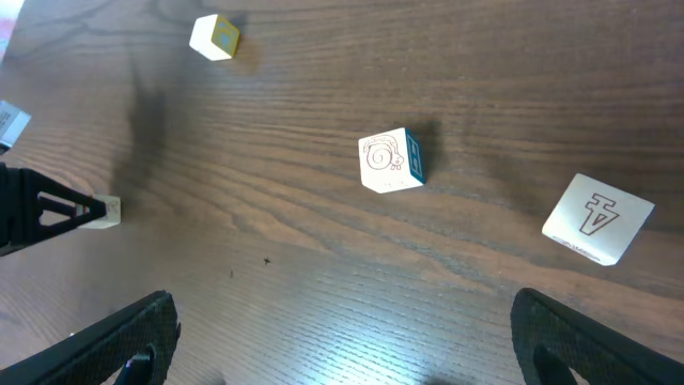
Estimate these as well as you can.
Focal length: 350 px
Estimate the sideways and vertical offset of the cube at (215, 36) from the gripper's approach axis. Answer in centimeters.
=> The gripper should go 11.7 cm left and 6.9 cm up.
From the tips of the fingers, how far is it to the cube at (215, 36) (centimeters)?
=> It's 31.0 cm.
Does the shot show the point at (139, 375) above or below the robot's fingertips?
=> In the shot, the point at (139, 375) is below the robot's fingertips.
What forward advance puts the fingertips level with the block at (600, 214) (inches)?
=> Approx. 2.4 in.
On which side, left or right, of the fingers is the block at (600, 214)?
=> Right, I think.
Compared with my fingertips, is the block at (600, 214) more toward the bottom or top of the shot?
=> The block at (600, 214) is nearer the top of the shot than the fingertips.
